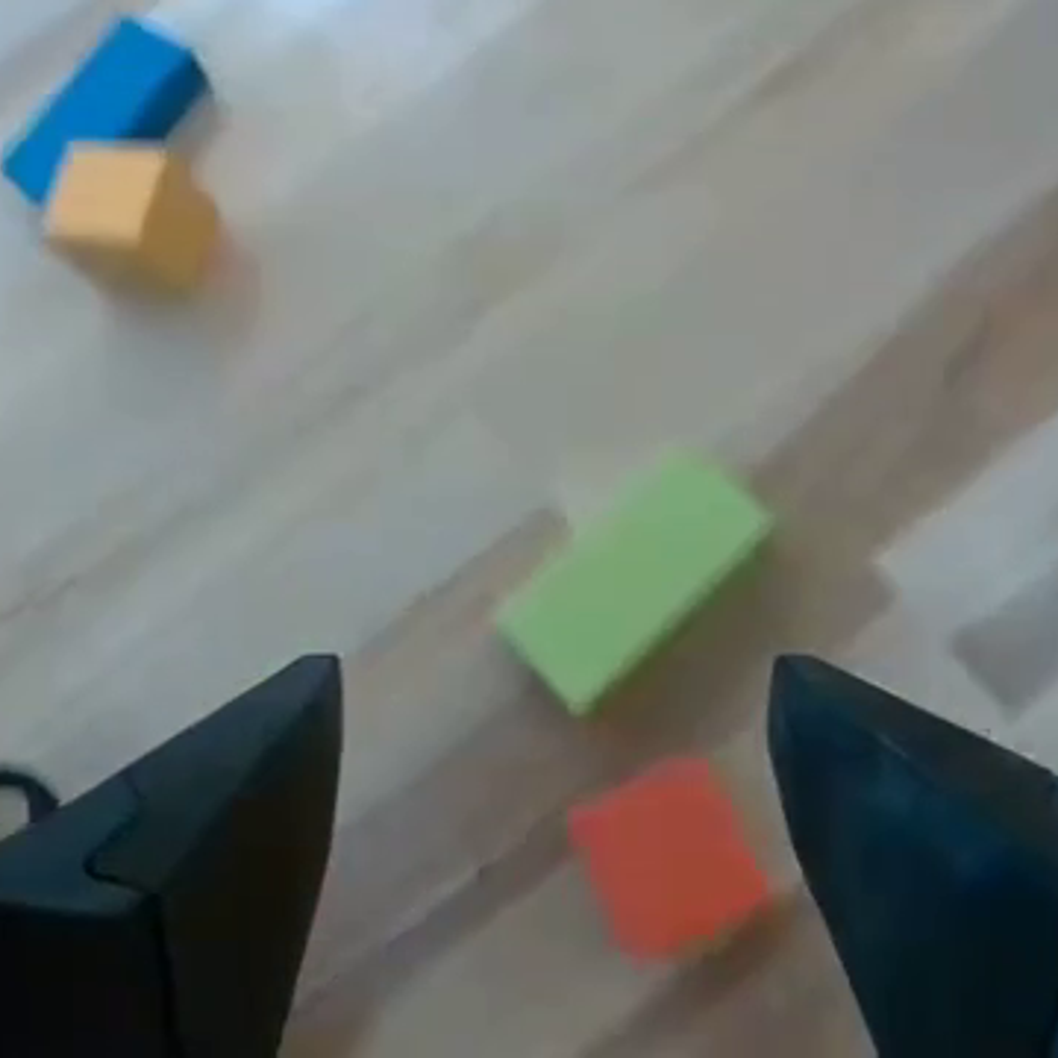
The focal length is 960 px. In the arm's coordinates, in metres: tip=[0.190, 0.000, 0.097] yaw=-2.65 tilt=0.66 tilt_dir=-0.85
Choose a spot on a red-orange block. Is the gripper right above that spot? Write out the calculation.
Red-orange block: at (671, 856)
Spot straight below the gripper: (612, 760)
Offset right in the image ≈ 0.011 m
Offset up in the image ≈ -0.020 m
Image right, in the arm's axes = (cos(yaw), sin(yaw)) = (cos(-2.65), sin(-2.65)) = (-0.882, -0.472)
Image up, in the arm's axes = (-sin(yaw), cos(yaw)) = (0.472, -0.882)
Move = offset right × image right + offset up × image up = 0.011 × (-0.882, -0.472) + (-0.020) × (0.472, -0.882) = (-0.019, 0.012) m
Goal = tip + move = (0.190, 0.000) + (-0.019, 0.012) = (0.171, 0.012) m
Length of the move = √((-0.019)² + 0.012²) = 0.022 m
Lined up (within 0.02 m)? 0.022 ≥ 0.02, so no
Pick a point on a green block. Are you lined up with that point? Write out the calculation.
Green block: at (636, 577)
Spot straight below the gripper: (612, 760)
Offset right in the image ≈ 0.007 m
Offset up in the image ≈ 0.039 m
Image right, in the arm's axes = (cos(yaw), sin(yaw)) = (cos(-2.65), sin(-2.65)) = (-0.882, -0.472)
Image up, in the arm's axes = (-sin(yaw), cos(yaw)) = (0.472, -0.882)
Move = offset right × image right + offset up × image up = 0.007 × (-0.882, -0.472) + 0.039 × (0.472, -0.882) = (0.012, -0.038) m
Goal = tip + move = (0.190, 0.000) + (0.012, -0.038) = (0.202, -0.038) m
Length of the move = √(0.012² + (-0.038)²) = 0.040 m
Lined up (within 0.02 m)? 0.040 ≥ 0.02, so no
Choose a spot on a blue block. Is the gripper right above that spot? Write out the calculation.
Blue block: at (107, 116)
Spot straight below the gripper: (612, 760)
Offset right in the image ≈ -0.135 m
Offset up in the image ≈ 0.181 m
Image right, in the arm's axes = (cos(yaw), sin(yaw)) = (cos(-2.65), sin(-2.65)) = (-0.882, -0.472)
Image up, in the arm's axes = (-sin(yaw), cos(yaw)) = (0.472, -0.882)
Move = offset right × image right + offset up × image up = -0.135 × (-0.882, -0.472) + 0.181 × (0.472, -0.882) = (0.205, -0.096) m
Goal = tip + move = (0.190, 0.000) + (0.205, -0.096) = (0.395, -0.096) m
Length of the move = √(0.205² + (-0.096)²) = 0.226 m
Lined up (within 0.02 m)? 0.226 ≥ 0.02, so no
